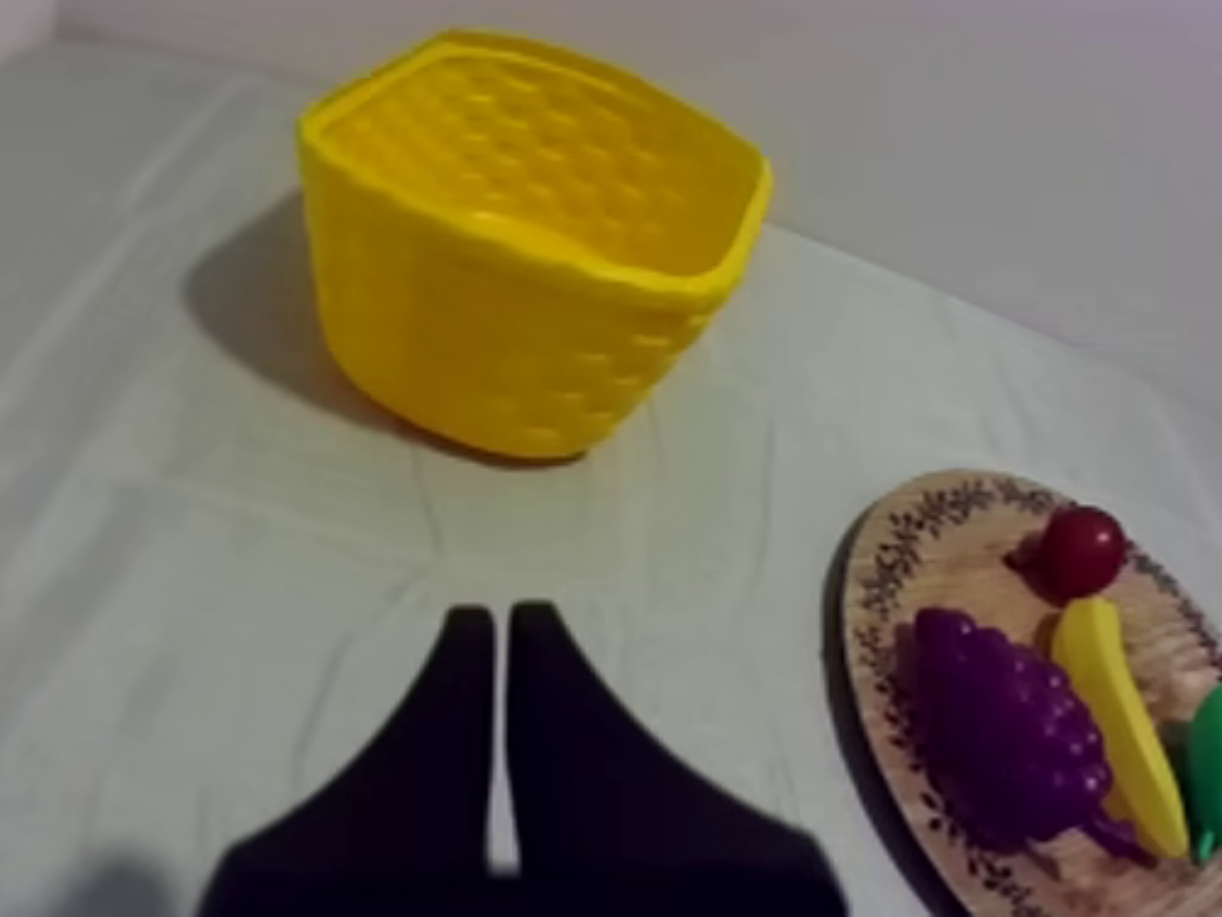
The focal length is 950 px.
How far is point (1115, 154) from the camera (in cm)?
58.4
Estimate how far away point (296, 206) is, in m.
0.54
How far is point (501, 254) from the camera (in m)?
0.33
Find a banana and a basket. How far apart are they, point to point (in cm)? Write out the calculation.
Banana: at (1089, 642), depth ≈ 37.8 cm
Basket: at (535, 201), depth ≈ 54.5 cm
Difference in the image plane ≈ 35.4 cm
Depth difference = 54.5 - 37.8 = 16.7 cm
Distance = sqrt(difference in the image plane^2 + depth difference^2) = sqrt(35.4^2 + 16.7^2) = 39.1 cm
